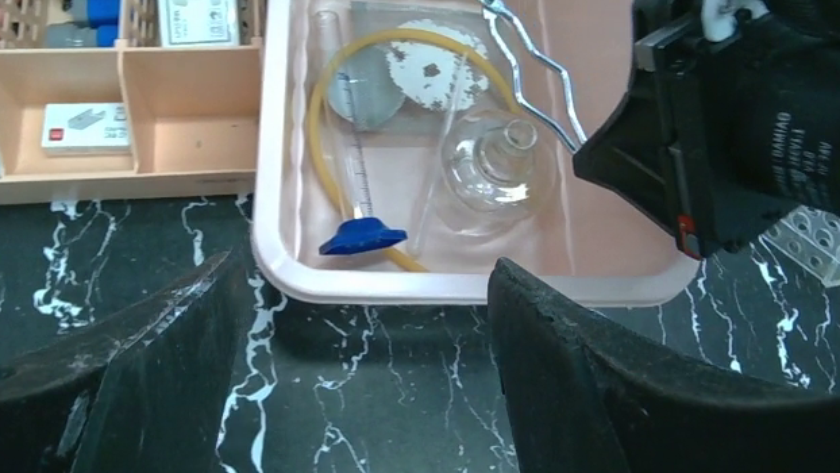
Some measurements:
Question: Is the metal tweezers near [511, 19] horizontally offset to the right of the gripper?
Answer: yes

Question: In this photo, is the gripper on the right or the left side of the yellow rubber tube near [423, 37]?
Answer: left

